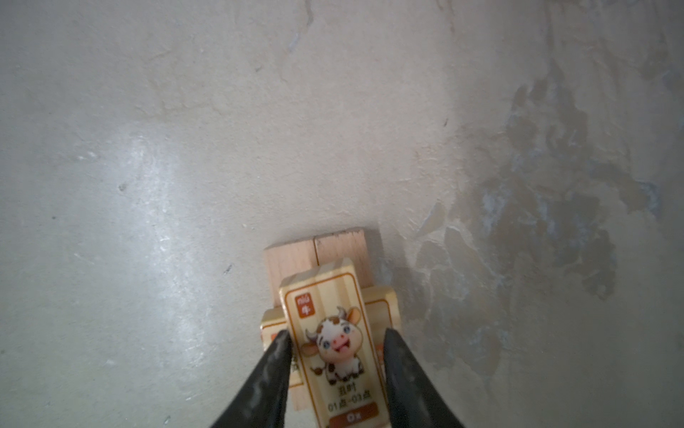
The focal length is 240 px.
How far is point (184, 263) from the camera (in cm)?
12.6
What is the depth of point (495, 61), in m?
0.137
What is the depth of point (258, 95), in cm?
12.8
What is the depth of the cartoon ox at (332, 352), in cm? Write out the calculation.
Real size ≈ 2.4 cm
Edges: (331, 316), (333, 384)
Apparent size = √((333 − 331)² + (384 − 316)²) = 68 px
Depth = focal length × real size / apparent size = 240 × 2.4 / 68 = 8.5 cm
